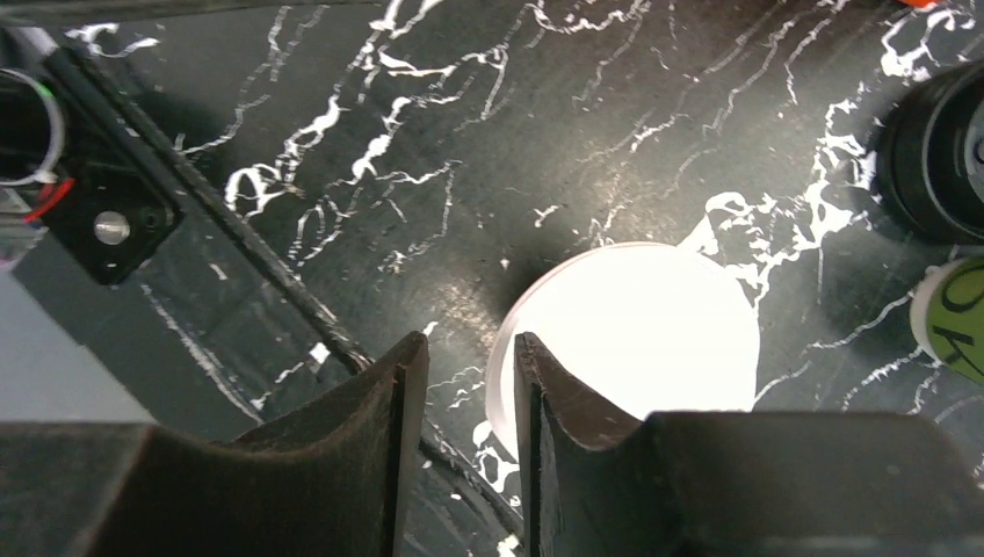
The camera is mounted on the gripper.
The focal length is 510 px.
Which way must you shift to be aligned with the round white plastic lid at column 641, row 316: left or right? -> right
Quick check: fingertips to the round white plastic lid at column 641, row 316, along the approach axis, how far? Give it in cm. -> 1.9
